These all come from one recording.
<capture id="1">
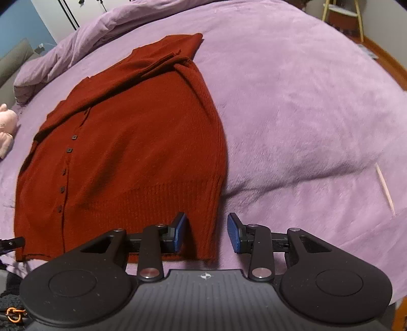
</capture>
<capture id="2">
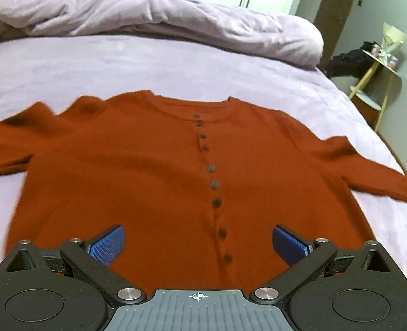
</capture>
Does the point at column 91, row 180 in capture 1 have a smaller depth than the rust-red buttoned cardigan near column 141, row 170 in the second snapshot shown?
Yes.
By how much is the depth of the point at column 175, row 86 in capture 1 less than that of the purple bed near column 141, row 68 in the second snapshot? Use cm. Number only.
28.4
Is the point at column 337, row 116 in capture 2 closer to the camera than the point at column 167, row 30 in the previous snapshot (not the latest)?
No.
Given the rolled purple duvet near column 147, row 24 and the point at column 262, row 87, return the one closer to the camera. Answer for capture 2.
point at column 262, row 87
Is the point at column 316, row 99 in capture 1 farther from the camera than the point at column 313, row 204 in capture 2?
No.
